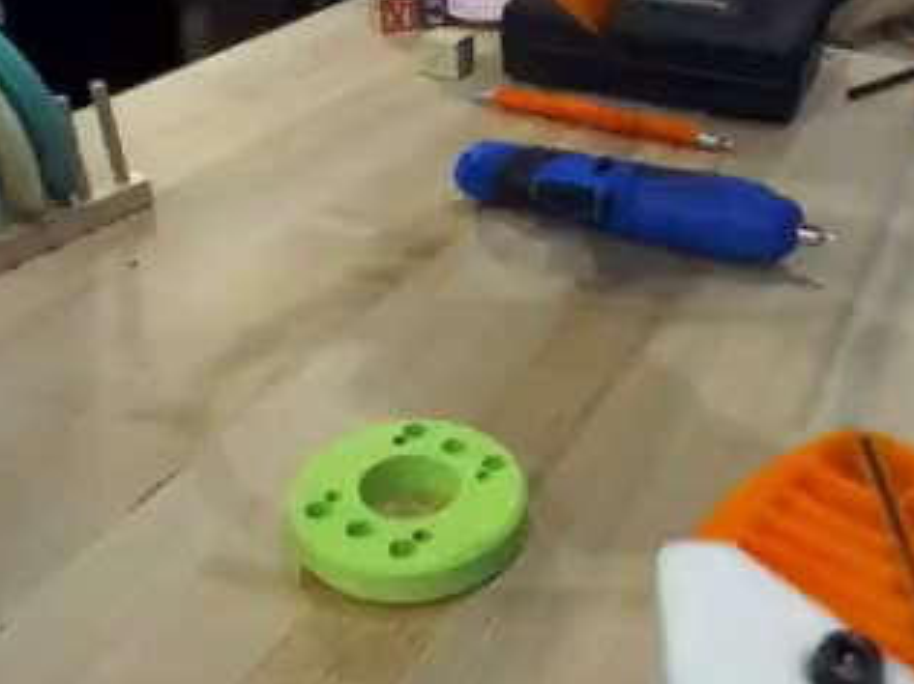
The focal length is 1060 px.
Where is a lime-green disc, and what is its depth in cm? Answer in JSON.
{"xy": [404, 502], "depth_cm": 41.5}
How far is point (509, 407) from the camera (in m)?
0.478
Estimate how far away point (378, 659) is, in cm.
35.7
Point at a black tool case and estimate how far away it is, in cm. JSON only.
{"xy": [715, 50], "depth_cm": 76.6}
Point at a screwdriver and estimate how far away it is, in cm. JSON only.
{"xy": [700, 213], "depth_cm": 58.0}
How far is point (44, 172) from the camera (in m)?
0.554
